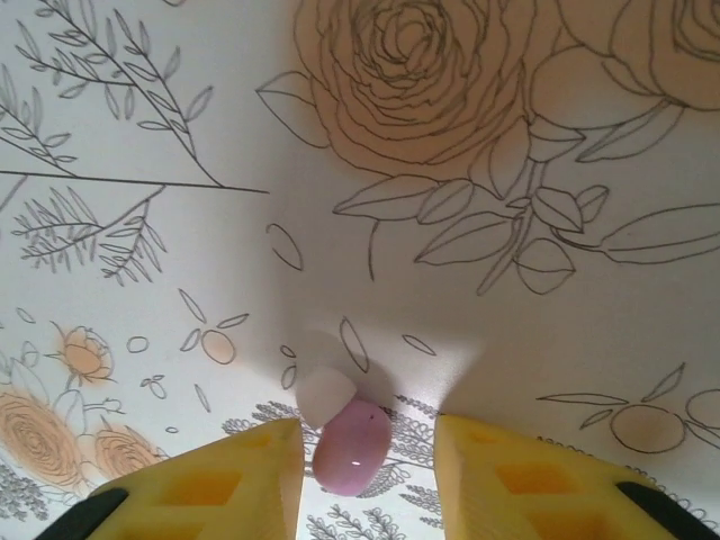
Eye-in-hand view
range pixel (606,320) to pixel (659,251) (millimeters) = 14
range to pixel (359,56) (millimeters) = 70
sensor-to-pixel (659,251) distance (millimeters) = 67
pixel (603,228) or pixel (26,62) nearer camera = pixel (603,228)
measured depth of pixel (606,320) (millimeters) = 73
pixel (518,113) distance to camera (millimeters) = 66
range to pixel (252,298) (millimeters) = 95
